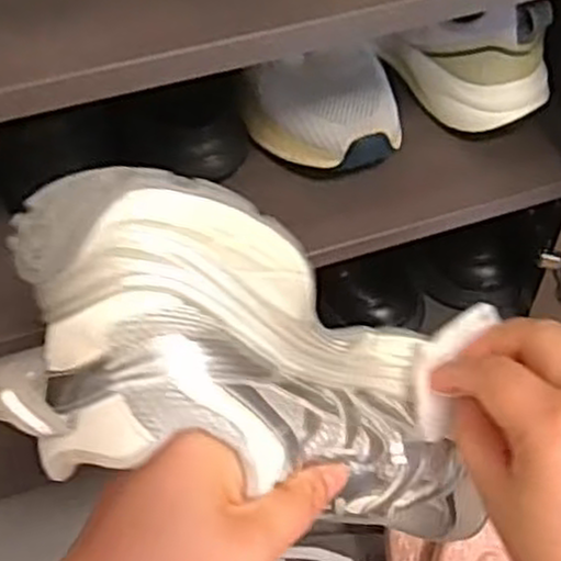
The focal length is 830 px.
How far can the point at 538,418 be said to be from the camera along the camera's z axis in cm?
29.2

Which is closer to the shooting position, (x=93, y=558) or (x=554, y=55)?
(x=93, y=558)

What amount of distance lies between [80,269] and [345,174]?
352 mm

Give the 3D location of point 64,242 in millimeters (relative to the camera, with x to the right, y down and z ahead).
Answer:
(-76, -12, 309)

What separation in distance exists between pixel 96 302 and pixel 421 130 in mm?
409

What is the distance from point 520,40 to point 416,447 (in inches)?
13.84

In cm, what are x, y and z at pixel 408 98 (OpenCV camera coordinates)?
(10.2, -14.1, 66.7)

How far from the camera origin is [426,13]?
1.516ft

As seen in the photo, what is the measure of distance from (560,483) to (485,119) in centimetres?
40.4

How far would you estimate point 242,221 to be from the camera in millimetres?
317

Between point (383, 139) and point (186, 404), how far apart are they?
0.36 metres

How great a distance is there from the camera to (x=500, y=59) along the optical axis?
60.3 centimetres

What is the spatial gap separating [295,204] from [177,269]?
1.052 ft

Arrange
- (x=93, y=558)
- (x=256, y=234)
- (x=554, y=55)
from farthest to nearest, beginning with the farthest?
(x=554, y=55) → (x=256, y=234) → (x=93, y=558)

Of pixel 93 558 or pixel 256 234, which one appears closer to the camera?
pixel 93 558

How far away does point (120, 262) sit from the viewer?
0.30 m

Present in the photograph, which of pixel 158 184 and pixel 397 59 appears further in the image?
pixel 397 59

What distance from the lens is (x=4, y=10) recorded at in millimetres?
479

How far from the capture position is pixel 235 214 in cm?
31.5

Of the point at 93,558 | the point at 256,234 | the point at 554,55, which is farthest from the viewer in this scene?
the point at 554,55

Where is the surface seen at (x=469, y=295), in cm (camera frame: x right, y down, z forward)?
(18.1, 1.5, 78.6)

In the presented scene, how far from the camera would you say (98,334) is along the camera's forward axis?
304 millimetres

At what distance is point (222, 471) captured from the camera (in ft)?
0.98
